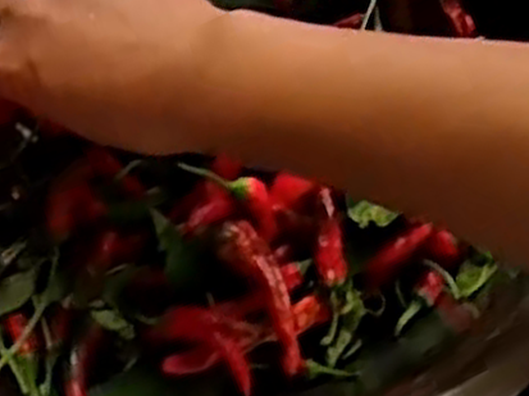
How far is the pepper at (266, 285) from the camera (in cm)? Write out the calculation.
Opposite edges: (222, 225), (301, 368)
Actual size ≈ 6.7 cm
Size in the image = √((301 − 222)² + (368 − 225)²) = 163 px
Focal length ≈ 960 px
Distance = focal length × actual size / size in the image = 960 × 6.7 / 163 = 39.5 cm
